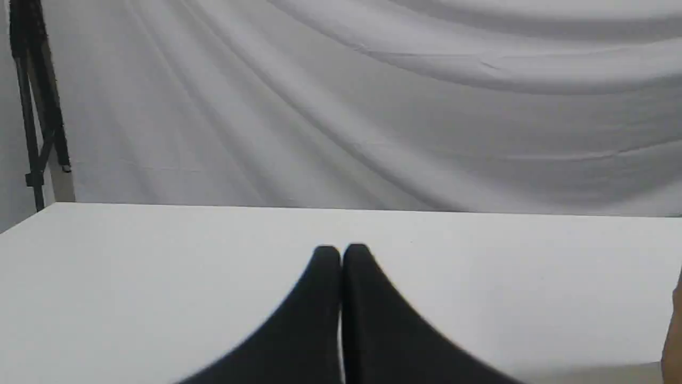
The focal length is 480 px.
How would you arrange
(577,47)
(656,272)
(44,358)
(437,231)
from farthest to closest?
(577,47) → (437,231) → (656,272) → (44,358)

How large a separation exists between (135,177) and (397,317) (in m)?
1.292

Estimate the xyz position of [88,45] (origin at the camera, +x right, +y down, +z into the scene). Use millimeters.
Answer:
(-590, -285, 1159)

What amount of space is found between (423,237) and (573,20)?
0.720 meters

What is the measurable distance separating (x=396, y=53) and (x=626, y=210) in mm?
729

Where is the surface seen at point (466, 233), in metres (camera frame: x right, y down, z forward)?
(0.174, 0.092, 0.638)

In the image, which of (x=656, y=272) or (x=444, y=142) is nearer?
(x=656, y=272)

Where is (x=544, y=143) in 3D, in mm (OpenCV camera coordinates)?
(514, -50, 1190)

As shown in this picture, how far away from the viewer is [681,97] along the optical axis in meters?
1.105

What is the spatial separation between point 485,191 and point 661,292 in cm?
76.6

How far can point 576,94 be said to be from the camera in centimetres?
112.5

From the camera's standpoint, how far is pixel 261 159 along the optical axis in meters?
1.221

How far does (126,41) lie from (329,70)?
0.486 metres

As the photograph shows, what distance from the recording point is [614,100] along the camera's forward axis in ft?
3.684

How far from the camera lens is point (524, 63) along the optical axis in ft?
3.630

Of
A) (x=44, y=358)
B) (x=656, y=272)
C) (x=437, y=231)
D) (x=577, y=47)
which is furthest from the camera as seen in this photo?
(x=577, y=47)

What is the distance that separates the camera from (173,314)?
495 mm

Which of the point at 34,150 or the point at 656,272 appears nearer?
the point at 656,272

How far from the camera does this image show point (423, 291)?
0.517 m

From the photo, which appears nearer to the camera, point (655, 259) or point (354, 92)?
point (655, 259)

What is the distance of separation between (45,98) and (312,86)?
26.12 inches

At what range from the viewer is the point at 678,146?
1.160 metres

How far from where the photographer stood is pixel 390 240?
626mm
